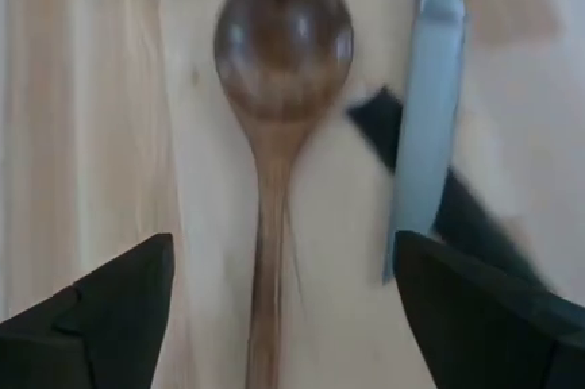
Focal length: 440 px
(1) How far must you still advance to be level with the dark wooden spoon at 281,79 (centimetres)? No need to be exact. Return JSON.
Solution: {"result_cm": 9}
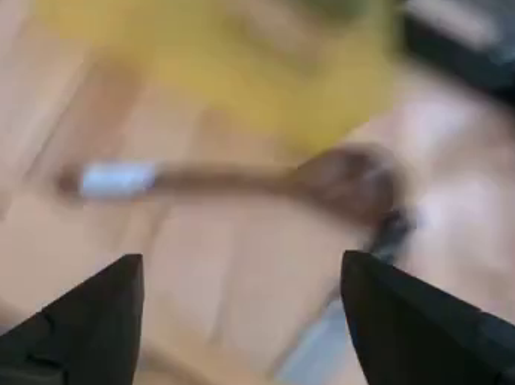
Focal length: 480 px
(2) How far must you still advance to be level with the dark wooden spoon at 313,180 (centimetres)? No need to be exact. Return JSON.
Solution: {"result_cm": 22}
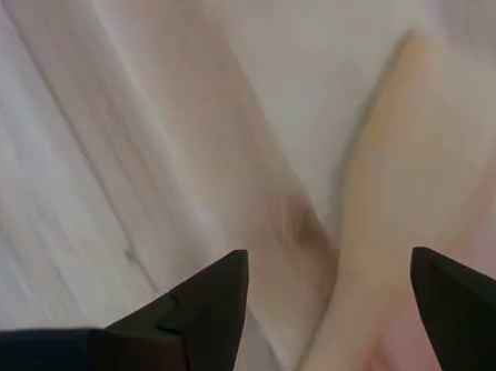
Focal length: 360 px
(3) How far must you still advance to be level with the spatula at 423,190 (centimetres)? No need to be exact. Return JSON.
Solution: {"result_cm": 5}
